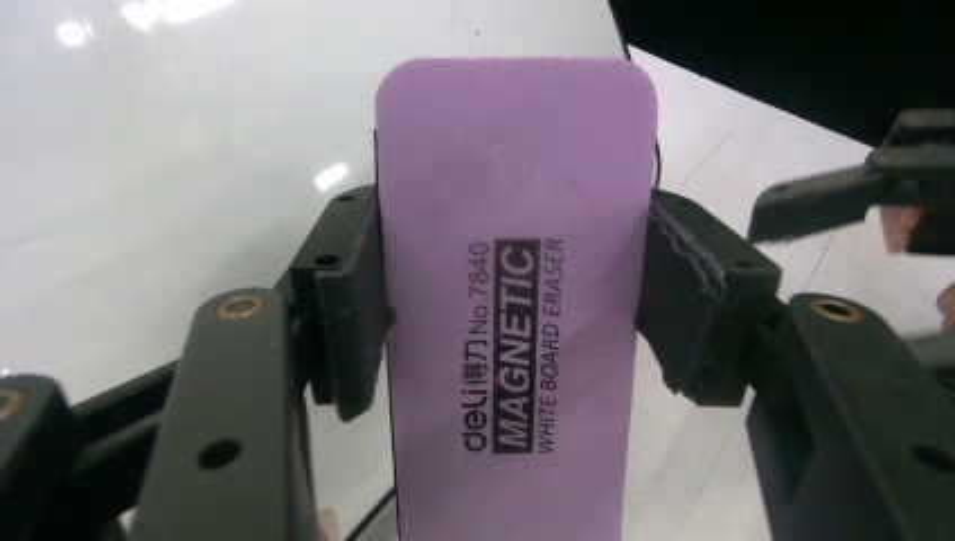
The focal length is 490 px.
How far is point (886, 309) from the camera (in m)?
0.284
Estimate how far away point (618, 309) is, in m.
0.098
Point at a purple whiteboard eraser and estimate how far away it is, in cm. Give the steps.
Position in the image: (514, 138)
Opposite edges: (390, 299), (636, 299)
Size in pixels = 636 - 390 = 246 px
True size ≈ 4.9 cm
Distance from the camera = focal length × true size / size in pixels = 490 × 4.9 / 246 = 9.8 cm
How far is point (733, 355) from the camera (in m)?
0.078
